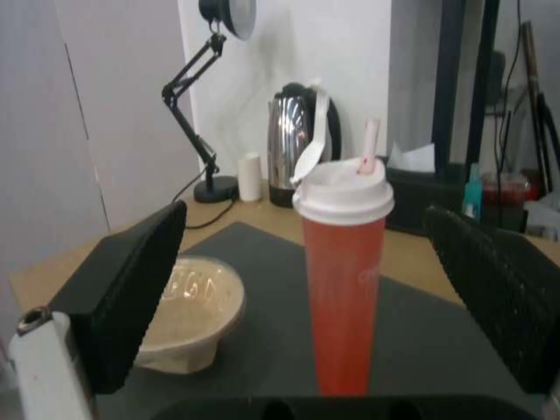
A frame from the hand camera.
[request] farther from camera: the tan oval lidded container at (192, 315) than the red translucent cup at (344, 291)?
[reply] yes
[request] Give an estimate of the distance between the tan oval lidded container at (192, 315) and the red translucent cup at (344, 291). Answer in m. Just the number.
[reply] 0.234
[request] depth of the spot at (468, 24)
Answer in m. Just the number.
[reply] 0.931
[request] The spot at (144, 184) — depth? Answer in m. Just the number.
[reply] 1.187
[request] Checking: how far is the spot at (362, 225) from my camera right now? Answer in m. Just the number.
[reply] 0.227
[request] Give me the depth of the spot at (298, 335). Answer in m. Just the number.
[reply] 0.391
[request] The spot at (362, 225) and the spot at (468, 24): distance? Answer in m. Just the number.
[reply] 1.014
[request] Could you check which is nearer to the camera, the spot at (79, 49) or the spot at (24, 299)?
[reply] spot at (24, 299)
